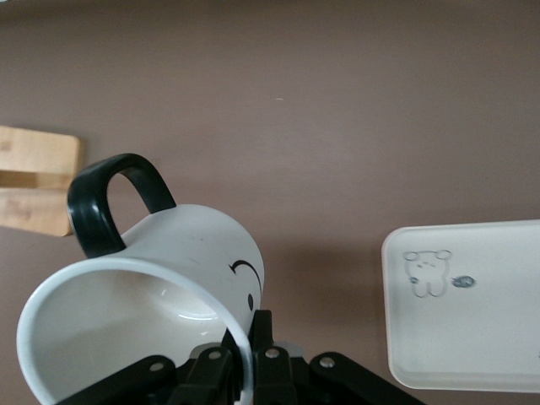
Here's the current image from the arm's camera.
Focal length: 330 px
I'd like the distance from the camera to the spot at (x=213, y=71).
0.478 m.
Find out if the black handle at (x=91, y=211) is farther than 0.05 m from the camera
Yep.
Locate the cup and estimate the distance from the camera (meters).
(x=169, y=278), 0.115 m
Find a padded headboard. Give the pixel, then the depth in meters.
I don't see a padded headboard.
